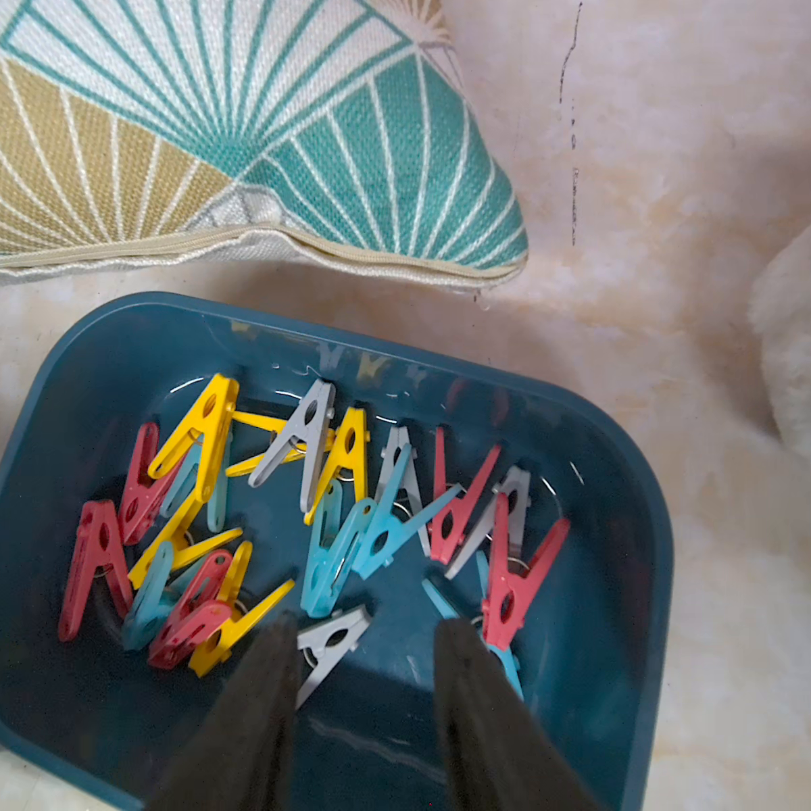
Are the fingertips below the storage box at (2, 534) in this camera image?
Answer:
Yes.
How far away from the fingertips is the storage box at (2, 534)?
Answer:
~17.2 cm.
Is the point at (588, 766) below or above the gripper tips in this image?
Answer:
Below.
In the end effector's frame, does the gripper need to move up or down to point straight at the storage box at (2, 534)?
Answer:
Down.
